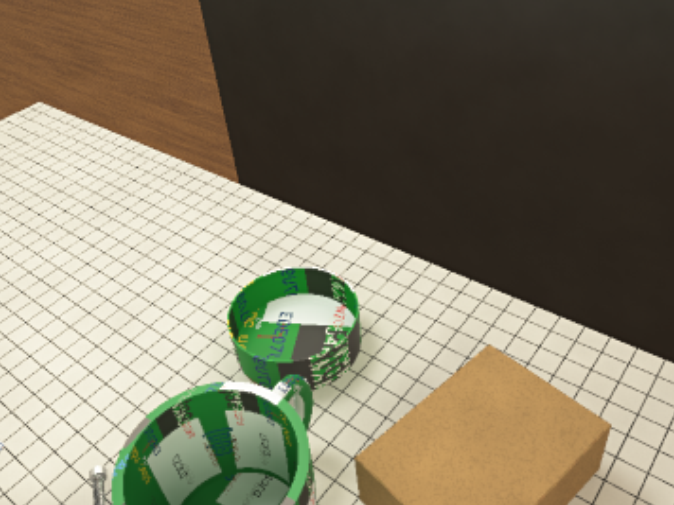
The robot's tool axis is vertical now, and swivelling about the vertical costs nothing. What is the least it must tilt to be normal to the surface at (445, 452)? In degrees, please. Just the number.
0
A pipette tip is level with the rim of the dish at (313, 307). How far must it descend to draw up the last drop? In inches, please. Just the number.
1
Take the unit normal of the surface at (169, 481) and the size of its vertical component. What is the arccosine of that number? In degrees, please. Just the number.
85
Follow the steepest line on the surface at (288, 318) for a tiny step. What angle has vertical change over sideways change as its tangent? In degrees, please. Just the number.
0
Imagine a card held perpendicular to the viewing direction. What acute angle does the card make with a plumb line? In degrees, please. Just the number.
40
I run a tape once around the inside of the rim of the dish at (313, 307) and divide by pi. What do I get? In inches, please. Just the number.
3
